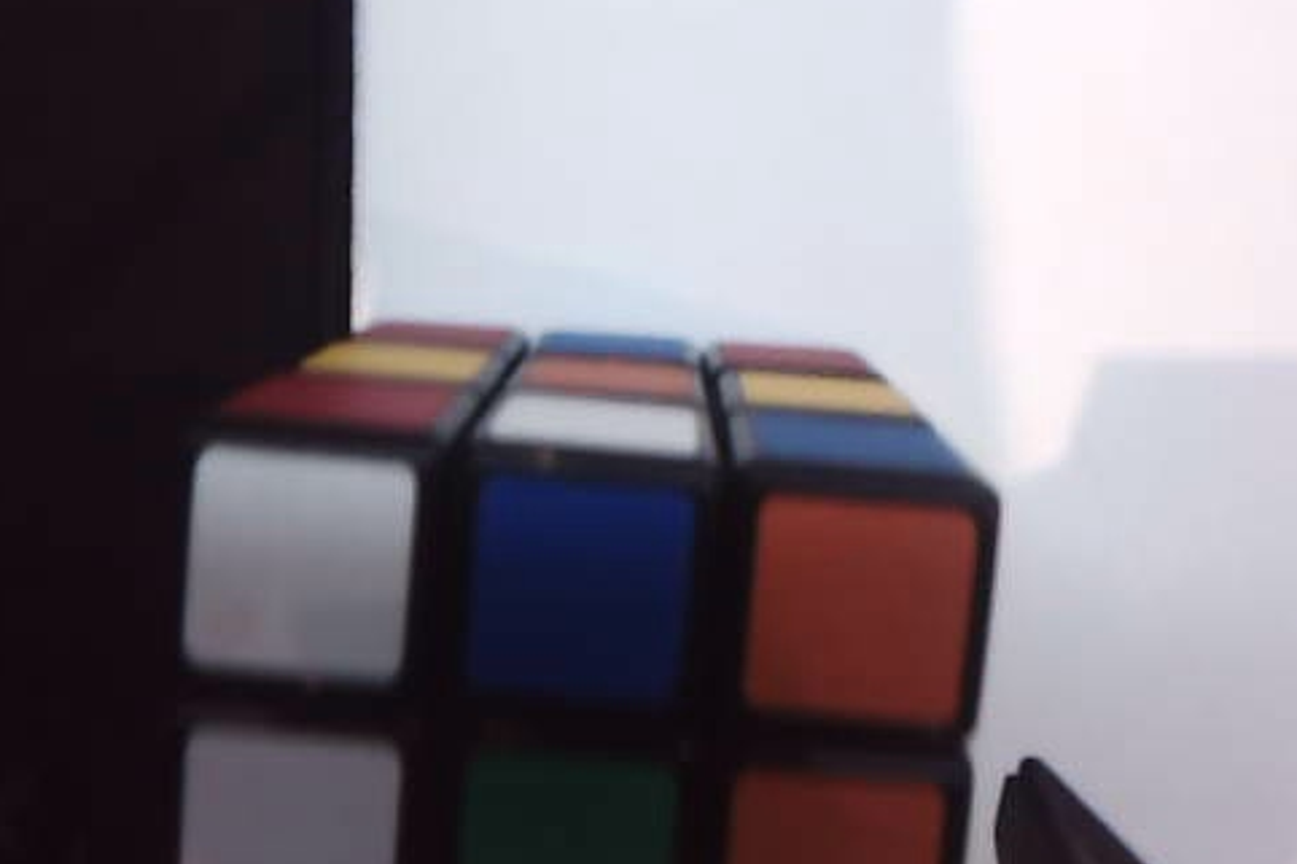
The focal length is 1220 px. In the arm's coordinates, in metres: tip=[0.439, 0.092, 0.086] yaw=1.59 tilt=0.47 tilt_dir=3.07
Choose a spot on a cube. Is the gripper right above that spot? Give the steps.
Cube: pixel (582, 655)
Going straight down, the gripper lands at: (552, 803)
Error right in the image ~ 0.002 m
Error up in the image ~ 0.016 m
Image right, in the arm's axes = (cos(yaw), sin(yaw)) = (cos(1.59), sin(1.59)) = (-0.019, 1.000)
Image up, in the arm's axes = (-sin(yaw), cos(yaw)) = (-1.000, -0.019)
Move = error right * image right + error up * image up = 0.002 * (-0.019, 1.000) + 0.016 * (-1.000, -0.019) = (-0.016, 0.002) m
Goal = tip + move = (0.439, 0.092) + (-0.016, 0.002) = (0.423, 0.094) m
Length of the move = sqrt((-0.016)**2 + 0.002**2) = 0.016 m
Lined up (within 0.02 m)? 0.016 < 0.02, so yes
